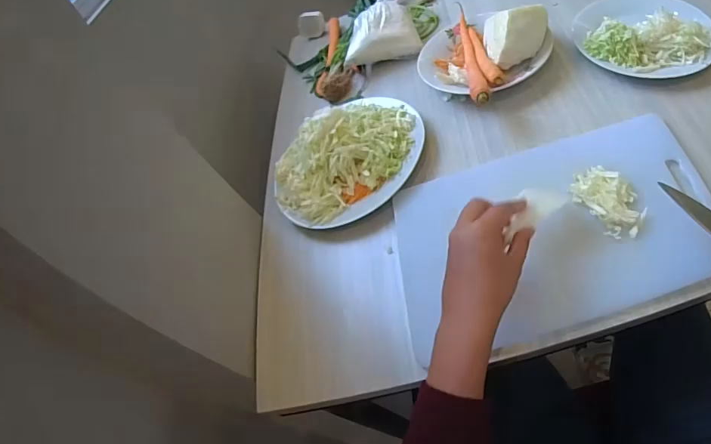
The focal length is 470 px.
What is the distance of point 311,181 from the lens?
608 mm

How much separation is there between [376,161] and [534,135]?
203 millimetres

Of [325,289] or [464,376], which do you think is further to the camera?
[325,289]

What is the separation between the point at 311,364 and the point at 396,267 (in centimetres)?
14.9

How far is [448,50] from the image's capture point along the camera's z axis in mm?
689

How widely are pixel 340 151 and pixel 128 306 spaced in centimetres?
38.6

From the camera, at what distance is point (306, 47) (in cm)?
93.6

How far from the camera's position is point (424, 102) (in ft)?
2.197

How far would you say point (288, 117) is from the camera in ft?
2.643

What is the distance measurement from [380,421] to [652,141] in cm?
54.3

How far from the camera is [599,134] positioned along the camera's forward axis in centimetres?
49.9

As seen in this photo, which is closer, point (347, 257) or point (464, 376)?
point (464, 376)

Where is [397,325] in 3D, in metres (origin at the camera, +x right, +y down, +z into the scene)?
(0.042, 0.110, 0.485)

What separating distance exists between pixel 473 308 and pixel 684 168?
0.298 m

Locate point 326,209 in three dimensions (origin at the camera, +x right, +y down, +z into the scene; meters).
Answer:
(-0.037, -0.015, 0.590)

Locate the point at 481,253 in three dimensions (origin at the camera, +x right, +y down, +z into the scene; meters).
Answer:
(0.104, 0.026, 0.374)

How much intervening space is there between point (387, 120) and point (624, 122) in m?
0.314

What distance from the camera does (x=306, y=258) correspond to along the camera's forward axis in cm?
60.5

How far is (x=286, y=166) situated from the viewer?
64.2 cm

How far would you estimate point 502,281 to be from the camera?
0.370 meters
